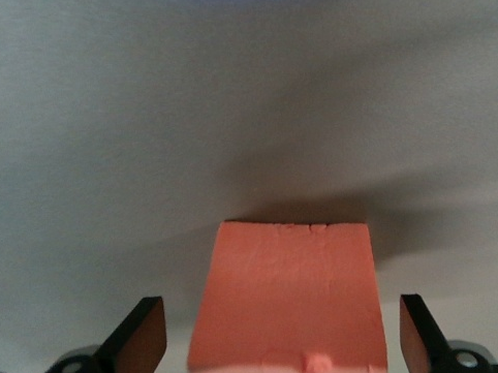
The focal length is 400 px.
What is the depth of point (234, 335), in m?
0.126
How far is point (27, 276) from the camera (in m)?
0.191
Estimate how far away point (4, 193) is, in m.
0.159
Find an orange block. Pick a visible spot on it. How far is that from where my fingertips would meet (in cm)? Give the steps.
Where the fingertips would meet: pixel (283, 302), depth ≈ 16.4 cm
Orange block: pixel (289, 325), depth ≈ 12.9 cm
Forward = object depth - fingertip depth = 12.9 - 16.4 = -3.5 cm
Right of the fingertips ≈ 0.4 cm
Down from the fingertips ≈ -0.5 cm
Total distance = √(forward² + right² + down²) = √((-3.5)² + 0.4² + (-0.5)²) = 3.6 cm
